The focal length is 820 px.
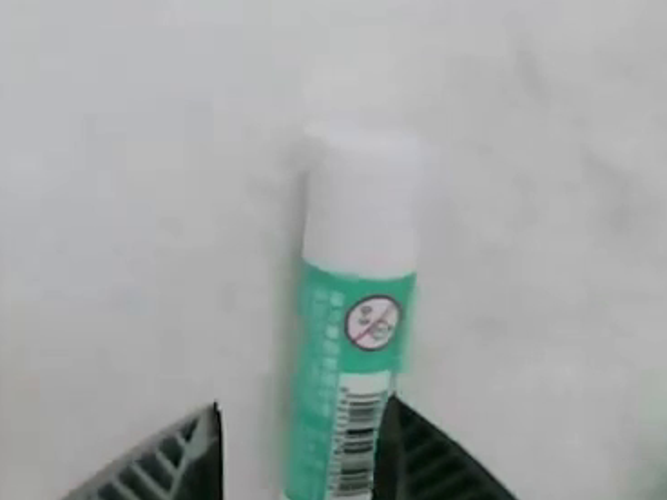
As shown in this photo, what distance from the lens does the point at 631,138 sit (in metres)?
0.15

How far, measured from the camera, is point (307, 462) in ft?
0.52

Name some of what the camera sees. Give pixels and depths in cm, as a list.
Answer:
- green-and-white glue stick (348, 375): 14.8 cm

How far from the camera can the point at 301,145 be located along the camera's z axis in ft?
0.48

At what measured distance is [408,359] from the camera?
6.28 inches

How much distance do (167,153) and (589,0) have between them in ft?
0.25

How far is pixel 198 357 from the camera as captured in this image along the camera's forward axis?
15.6 centimetres

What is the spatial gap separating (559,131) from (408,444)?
0.07 m

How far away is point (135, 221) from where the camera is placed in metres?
0.15

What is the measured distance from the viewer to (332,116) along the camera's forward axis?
14.4cm

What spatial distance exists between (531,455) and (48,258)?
0.337 ft

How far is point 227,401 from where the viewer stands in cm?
15.9

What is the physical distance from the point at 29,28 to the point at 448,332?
0.09 meters

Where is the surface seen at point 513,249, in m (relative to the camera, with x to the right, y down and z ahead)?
(0.033, 0.000, 0.153)

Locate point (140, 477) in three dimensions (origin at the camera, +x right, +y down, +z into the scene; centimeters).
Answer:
(-2.6, 3.1, 10.9)
